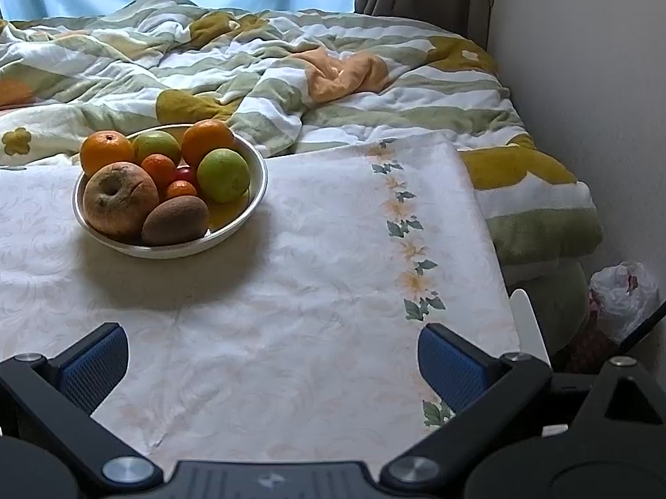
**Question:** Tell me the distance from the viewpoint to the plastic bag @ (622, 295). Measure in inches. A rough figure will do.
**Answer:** 27 in

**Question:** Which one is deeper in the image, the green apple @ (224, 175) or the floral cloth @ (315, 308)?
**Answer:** The green apple

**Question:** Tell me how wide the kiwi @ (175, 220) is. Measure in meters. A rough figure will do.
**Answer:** 0.04 m

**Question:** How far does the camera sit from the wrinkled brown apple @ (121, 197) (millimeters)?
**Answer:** 414 mm

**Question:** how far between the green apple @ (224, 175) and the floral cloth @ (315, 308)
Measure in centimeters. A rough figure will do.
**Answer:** 16 cm

